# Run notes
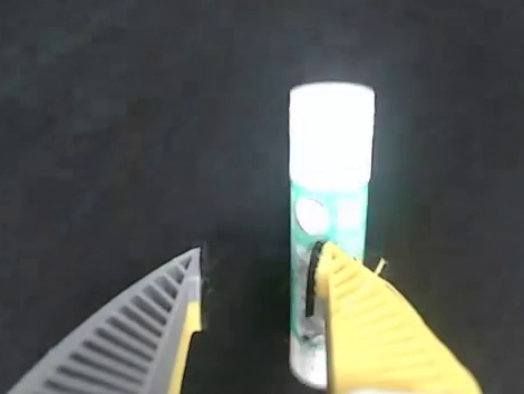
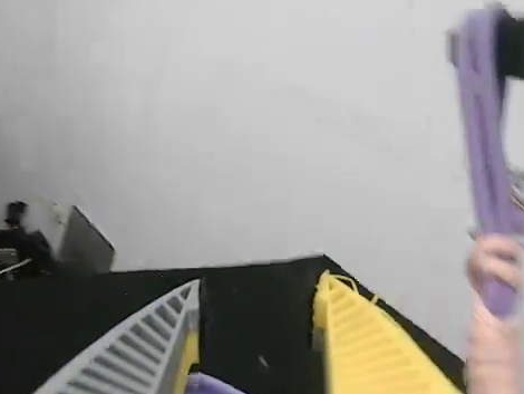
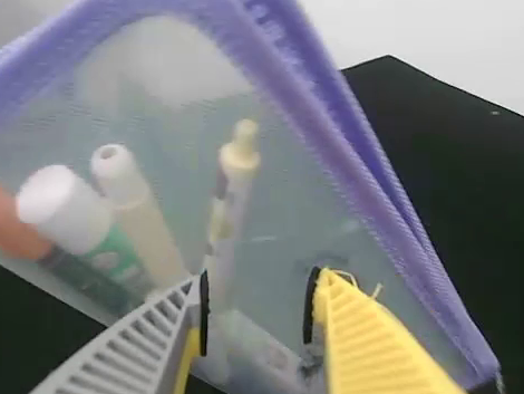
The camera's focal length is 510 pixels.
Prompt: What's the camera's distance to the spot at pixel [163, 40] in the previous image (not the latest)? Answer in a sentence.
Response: The spot at pixel [163, 40] in the previous image (not the latest) has a depth from the camera of 116.9 cm.

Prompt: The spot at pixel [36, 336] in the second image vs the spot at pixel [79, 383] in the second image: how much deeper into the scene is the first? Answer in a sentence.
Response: Relative to the spot at pixel [79, 383] in the second image, the spot at pixel [36, 336] in the second image is further back by 36.0 cm.

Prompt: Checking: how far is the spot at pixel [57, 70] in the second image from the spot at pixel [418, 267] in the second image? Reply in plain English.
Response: Straight-line distance, the spot at pixel [57, 70] in the second image to the spot at pixel [418, 267] in the second image: 135.7 cm.

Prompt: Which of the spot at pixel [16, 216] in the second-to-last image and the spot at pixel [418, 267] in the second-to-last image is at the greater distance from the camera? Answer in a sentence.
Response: Seen from the camera, of the spot at pixel [16, 216] in the second-to-last image and the spot at pixel [418, 267] in the second-to-last image the further one is the spot at pixel [16, 216] in the second-to-last image.

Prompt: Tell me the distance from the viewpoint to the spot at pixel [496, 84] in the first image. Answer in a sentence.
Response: From where the picture was taken, the spot at pixel [496, 84] in the first image is about 16.8 cm away.

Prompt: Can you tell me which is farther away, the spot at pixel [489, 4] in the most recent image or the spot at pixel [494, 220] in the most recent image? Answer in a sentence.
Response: In terms of distance to the camera, between the spot at pixel [489, 4] in the most recent image and the spot at pixel [494, 220] in the most recent image the larger belongs to the spot at pixel [489, 4] in the most recent image.

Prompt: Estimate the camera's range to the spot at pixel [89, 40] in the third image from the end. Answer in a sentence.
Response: In camera coordinates, the spot at pixel [89, 40] in the third image from the end has a depth of 13.8 cm.

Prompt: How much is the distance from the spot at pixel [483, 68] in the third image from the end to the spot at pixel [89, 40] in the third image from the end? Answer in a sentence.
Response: The spot at pixel [483, 68] in the third image from the end and the spot at pixel [89, 40] in the third image from the end are 12.3 cm apart.

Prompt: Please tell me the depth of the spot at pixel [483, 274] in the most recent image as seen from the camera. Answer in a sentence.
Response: The range from the camera to the spot at pixel [483, 274] in the most recent image is 37.5 cm.

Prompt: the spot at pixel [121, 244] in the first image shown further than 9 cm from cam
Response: Yes

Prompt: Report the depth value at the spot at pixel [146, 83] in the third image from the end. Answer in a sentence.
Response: The distance between the lens and the spot at pixel [146, 83] in the third image from the end is 14.6 cm.

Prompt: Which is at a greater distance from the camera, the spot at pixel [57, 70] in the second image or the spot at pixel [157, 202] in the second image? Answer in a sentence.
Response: Measured from the camera, the farther of the spot at pixel [57, 70] in the second image and the spot at pixel [157, 202] in the second image is the spot at pixel [57, 70] in the second image.

